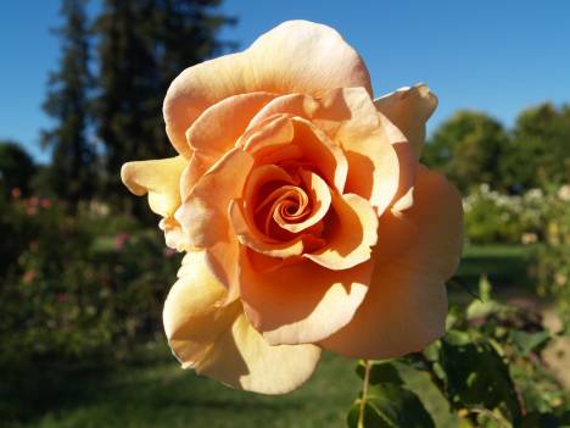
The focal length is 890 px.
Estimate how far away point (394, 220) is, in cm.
28.1
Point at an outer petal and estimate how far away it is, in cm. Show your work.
Location: (266, 72)
Edge pixels: (163, 106), (351, 48)
Apparent size = √((351 − 163)² + (106 − 48)²) = 197 px
Actual size ≈ 6.5 cm
Distance = focal length × actual size / apparent size = 890 × 6.5 / 197 = 29.4 cm
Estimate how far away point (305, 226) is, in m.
0.28
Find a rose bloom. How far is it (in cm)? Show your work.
Location: (297, 211)
Edge pixels: (275, 28), (312, 372)
Apparent size = √((312 − 275)² + (372 − 28)²) = 346 px
Actual size ≈ 11.1 cm
Distance = focal length × actual size / apparent size = 890 × 11.1 / 346 = 28.6 cm
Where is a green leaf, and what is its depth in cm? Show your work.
Location: (380, 372)
Edge pixels: (356, 368), (401, 378)
Apparent size = √((401 − 356)² + (378 − 368)²) = 46 px
Actual size ≈ 1.9 cm
Distance = focal length × actual size / apparent size = 890 × 1.9 / 46 = 36.8 cm
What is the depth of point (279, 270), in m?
0.29
